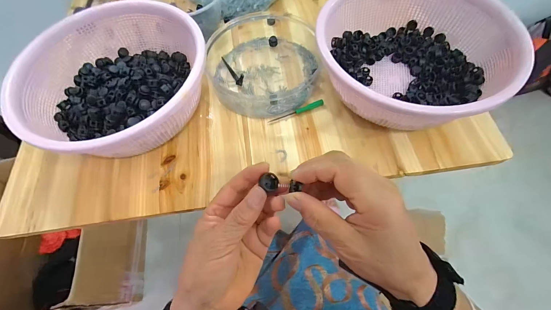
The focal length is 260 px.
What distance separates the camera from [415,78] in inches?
17.59

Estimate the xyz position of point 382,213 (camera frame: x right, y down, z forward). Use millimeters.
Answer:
(75, 41, 183)

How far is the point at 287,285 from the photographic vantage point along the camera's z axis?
1.689ft

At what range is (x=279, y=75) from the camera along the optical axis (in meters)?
0.480

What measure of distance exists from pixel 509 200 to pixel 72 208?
1.469m

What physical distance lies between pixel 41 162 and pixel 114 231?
1.595 feet

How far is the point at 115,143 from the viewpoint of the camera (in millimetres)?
321

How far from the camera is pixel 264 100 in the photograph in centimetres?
44.5

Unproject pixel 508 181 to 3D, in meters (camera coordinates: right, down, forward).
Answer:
(0.966, 0.108, 1.090)

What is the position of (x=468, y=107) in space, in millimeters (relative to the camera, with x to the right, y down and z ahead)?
(236, -58, 322)

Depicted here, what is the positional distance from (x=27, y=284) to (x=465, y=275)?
1758 millimetres

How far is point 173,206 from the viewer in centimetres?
37.9

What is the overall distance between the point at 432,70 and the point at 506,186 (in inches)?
39.20

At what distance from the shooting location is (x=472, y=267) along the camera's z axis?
112.3 cm

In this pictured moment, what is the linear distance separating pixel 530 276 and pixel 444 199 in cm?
39.6

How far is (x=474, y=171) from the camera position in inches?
46.16

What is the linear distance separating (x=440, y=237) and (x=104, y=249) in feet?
3.964

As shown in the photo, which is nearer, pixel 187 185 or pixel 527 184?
pixel 187 185

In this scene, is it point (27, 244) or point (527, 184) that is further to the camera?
point (527, 184)

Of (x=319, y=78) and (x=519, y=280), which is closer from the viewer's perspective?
(x=319, y=78)

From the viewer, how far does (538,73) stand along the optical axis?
1.311 meters

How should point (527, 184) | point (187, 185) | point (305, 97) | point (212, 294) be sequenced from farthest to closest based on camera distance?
point (527, 184), point (305, 97), point (187, 185), point (212, 294)

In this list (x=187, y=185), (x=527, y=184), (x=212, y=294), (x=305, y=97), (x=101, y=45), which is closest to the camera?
(x=212, y=294)
